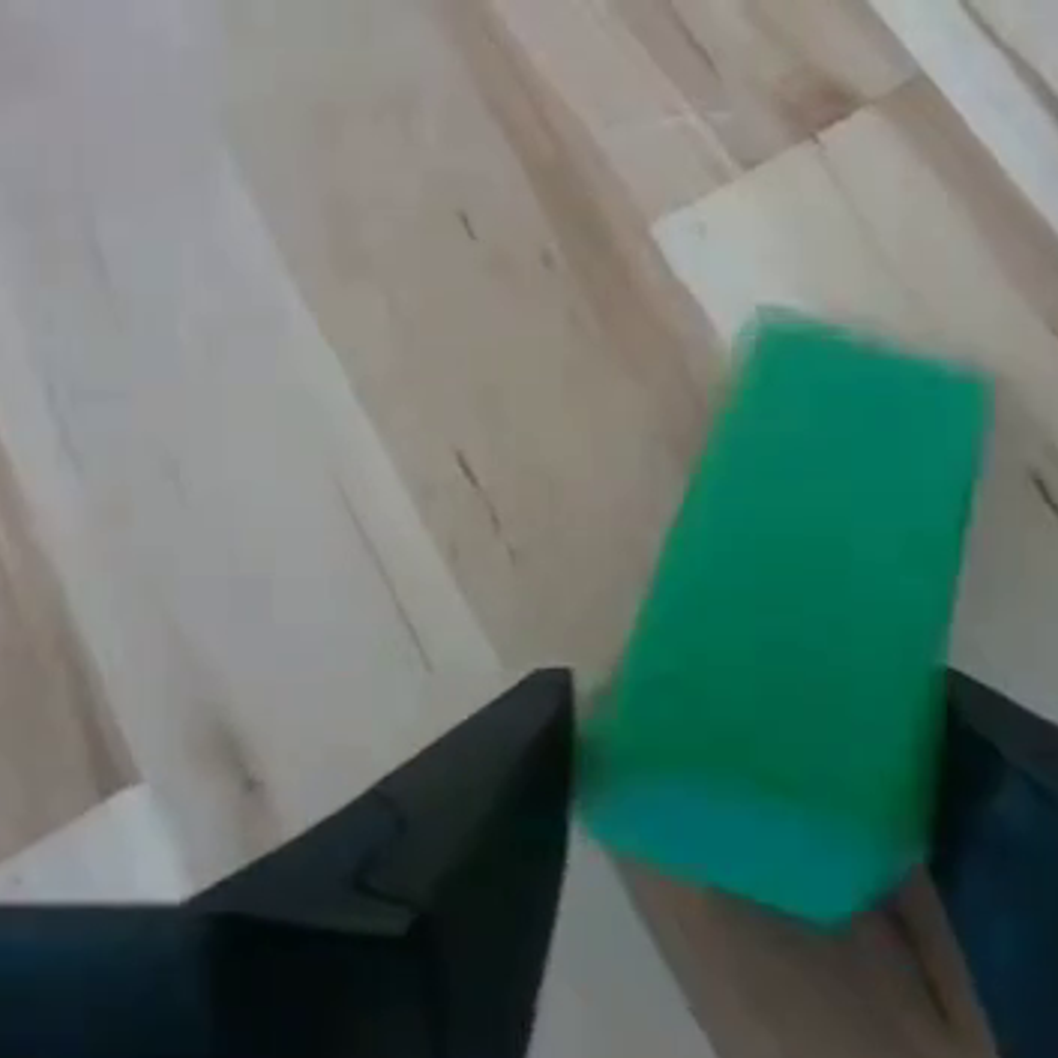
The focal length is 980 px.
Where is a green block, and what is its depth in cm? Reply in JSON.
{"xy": [762, 732], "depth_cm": 9.0}
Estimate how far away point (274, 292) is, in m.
0.13
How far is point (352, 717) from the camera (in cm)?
11.3
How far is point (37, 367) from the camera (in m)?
0.13
